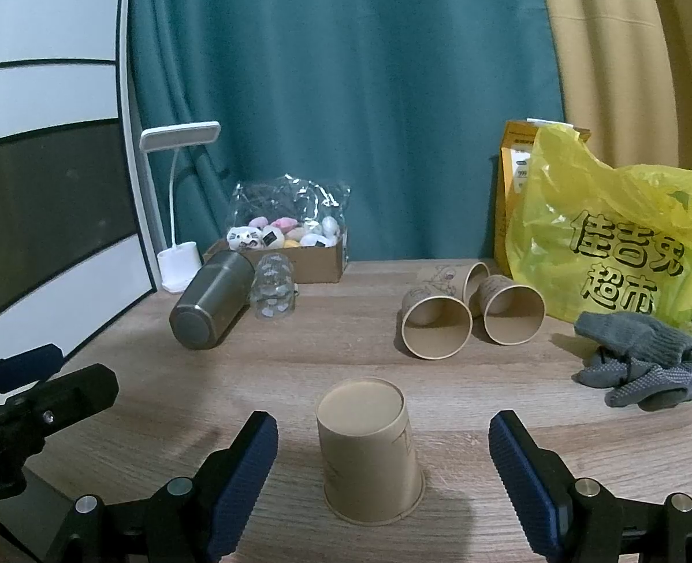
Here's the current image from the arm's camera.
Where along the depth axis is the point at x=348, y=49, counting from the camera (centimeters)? 56.2 cm
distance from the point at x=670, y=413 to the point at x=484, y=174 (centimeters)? 48.3 cm
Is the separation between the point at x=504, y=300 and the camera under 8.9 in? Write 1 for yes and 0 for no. 0
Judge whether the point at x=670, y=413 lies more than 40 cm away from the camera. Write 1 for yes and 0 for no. 0
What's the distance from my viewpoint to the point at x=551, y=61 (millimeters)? 491 mm
